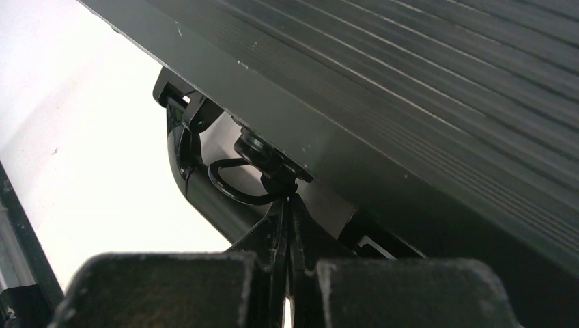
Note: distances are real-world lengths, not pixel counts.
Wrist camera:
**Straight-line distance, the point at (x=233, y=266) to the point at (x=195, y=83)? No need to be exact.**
I get 0.07 metres.

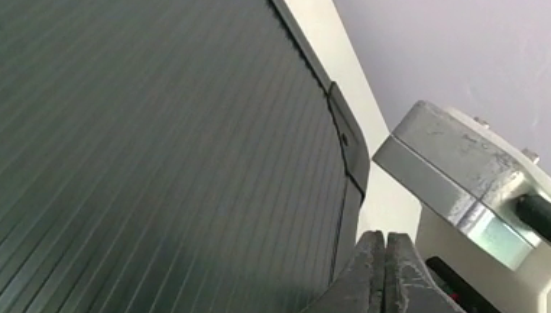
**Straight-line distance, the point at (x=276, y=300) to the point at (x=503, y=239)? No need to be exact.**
I get 0.18 metres.

